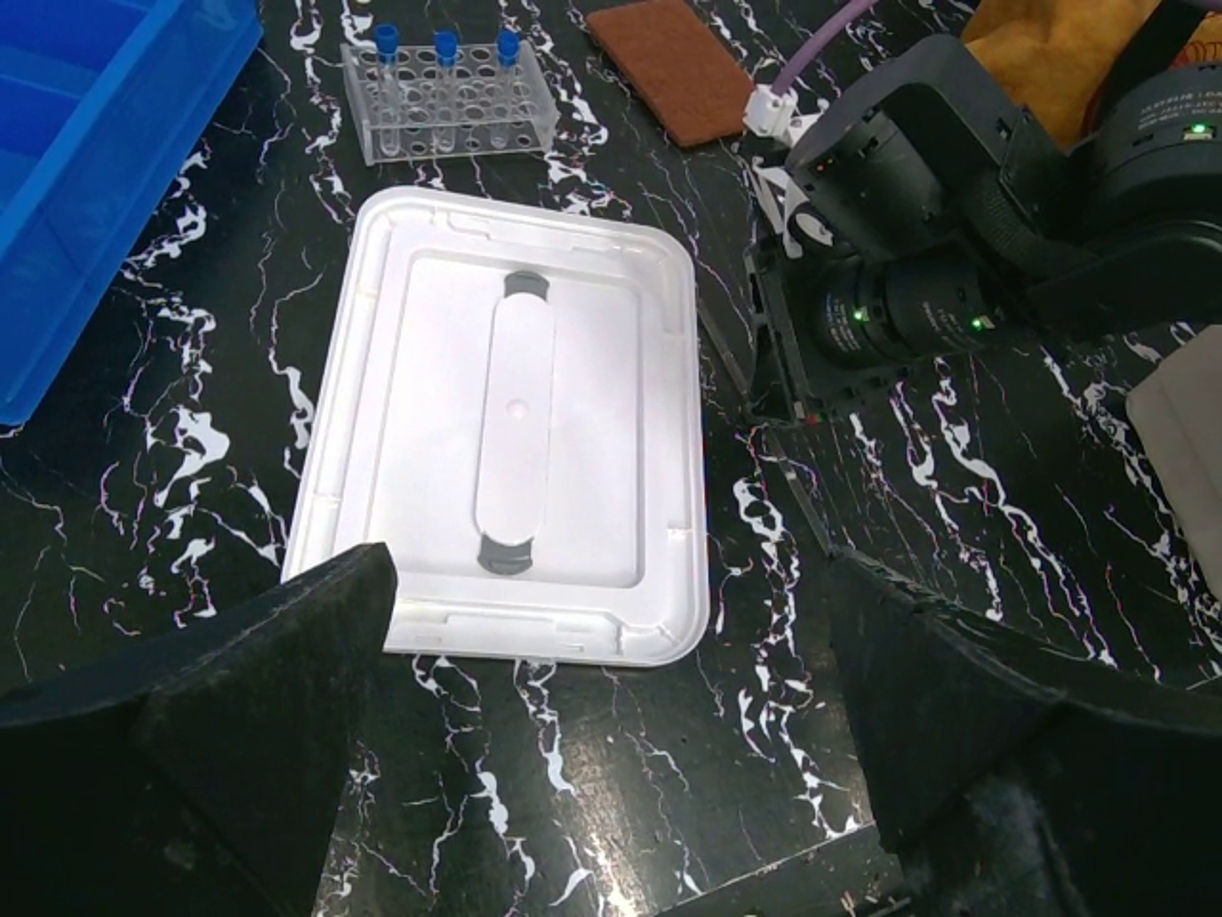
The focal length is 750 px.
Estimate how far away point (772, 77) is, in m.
0.640
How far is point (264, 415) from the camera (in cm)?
41.0
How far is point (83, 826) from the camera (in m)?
0.064
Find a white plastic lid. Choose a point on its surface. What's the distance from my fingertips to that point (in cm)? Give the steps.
Where the fingertips would meet: at (604, 562), depth ~ 14.9 cm
White plastic lid: at (506, 428), depth ~ 43.5 cm
Ahead = object depth - fingertip depth = 43.5 - 14.9 = 28.6 cm
Right of the fingertips ~ -6.0 cm
Down from the fingertips ~ -4.1 cm
Straight-line distance = sqrt(ahead**2 + right**2 + down**2) = sqrt(28.6**2 + (-6.0)**2 + (-4.1)**2) = 29.5 cm
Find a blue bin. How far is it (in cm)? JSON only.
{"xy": [111, 85], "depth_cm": 37.8}
